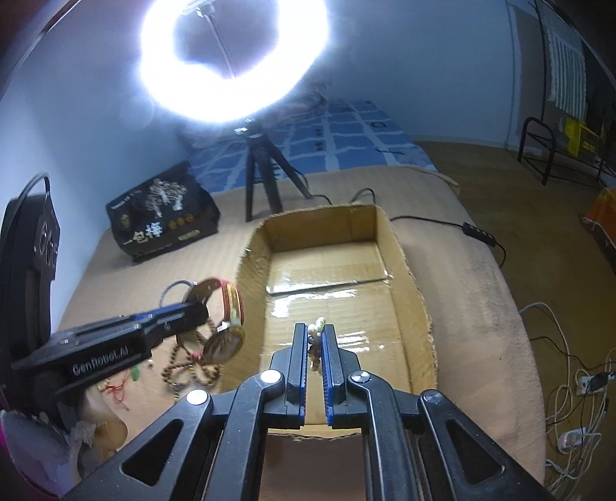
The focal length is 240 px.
How far off is the spot at pixel [333, 102] from whoever took this picture?
a: 119.1 cm
b: 185.4 cm
c: 76.5 cm
d: 49.1 cm

a: 119.1 cm

In terms of distance from the camera, does the spot at pixel [447, 284] exceed the spot at pixel [340, 238]?
a: Yes
b: No

b: No

Out of the spot at pixel [209, 94] and the spot at pixel [474, 413], which one is the farther away?
a: the spot at pixel [474, 413]
b: the spot at pixel [209, 94]

b: the spot at pixel [209, 94]

Given the spot at pixel [394, 300] and the spot at pixel [476, 105], return the one farther from the camera.
a: the spot at pixel [476, 105]
b: the spot at pixel [394, 300]

a: the spot at pixel [476, 105]

